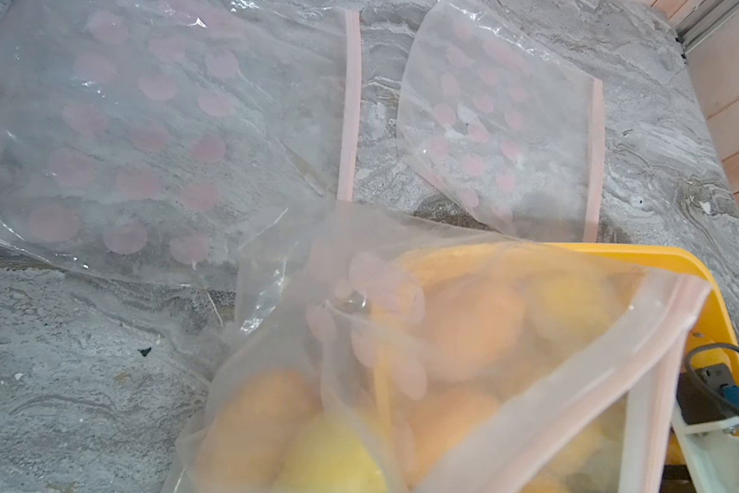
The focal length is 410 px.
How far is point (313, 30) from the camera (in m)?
0.379
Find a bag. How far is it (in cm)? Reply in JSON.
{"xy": [499, 108], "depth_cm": 43.7}
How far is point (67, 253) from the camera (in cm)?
26.3
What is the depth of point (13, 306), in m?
0.246
